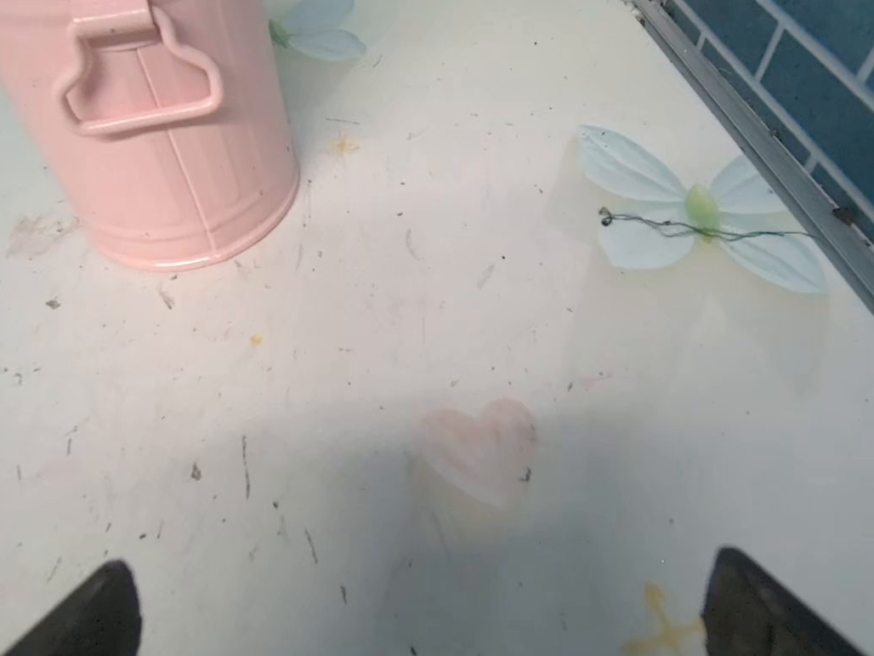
Would the fingertips stop short of the pale butterfly at [730, 208] with the gripper advancing 9 cm? Write 1 for yes and 0 for no. 1
If a person carried the pink cup at [118, 27] to the pale butterfly at [730, 208], would they be moving it farther from the camera or closer to the camera? farther
The pale butterfly at [730, 208] is the target. Which way does the pink cup at [118, 27] have to move in the image to reach it, right or left? right
Does the pale butterfly at [730, 208] need to move down or up in the image so that it reaches the pink cup at [118, 27]? up
